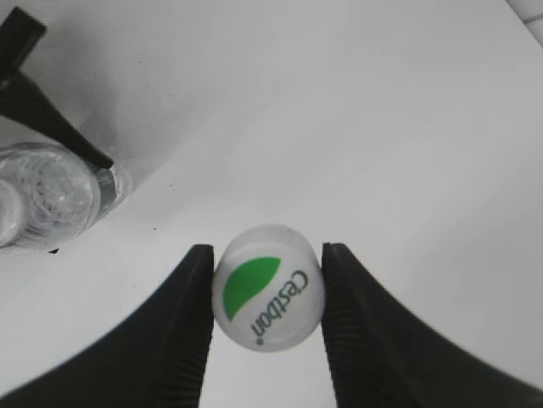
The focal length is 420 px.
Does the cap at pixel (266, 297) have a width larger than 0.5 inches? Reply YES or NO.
YES.

